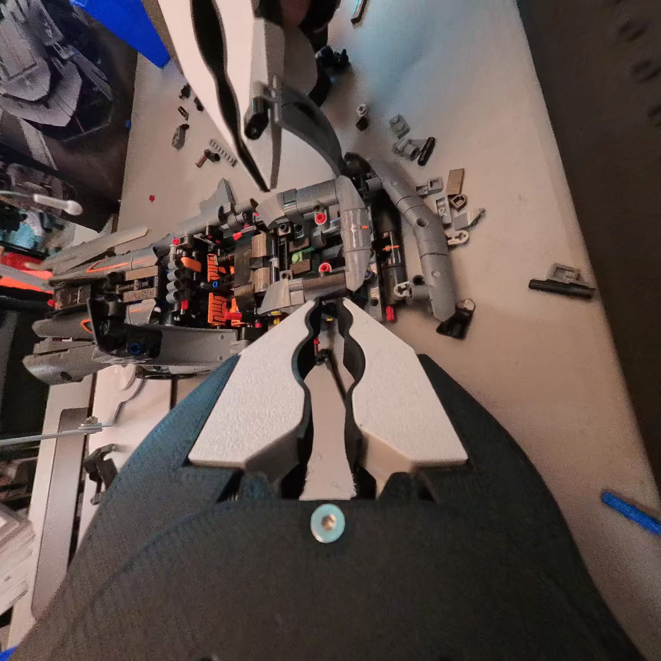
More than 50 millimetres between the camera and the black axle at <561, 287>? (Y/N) Y
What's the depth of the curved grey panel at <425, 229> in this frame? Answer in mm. Depth: 150 millimetres.
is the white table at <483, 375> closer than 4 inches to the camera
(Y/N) N
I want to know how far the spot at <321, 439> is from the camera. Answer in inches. Roughly 7.2 inches from the viewpoint.
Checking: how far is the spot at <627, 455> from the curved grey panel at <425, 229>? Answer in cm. 13.0 centimetres
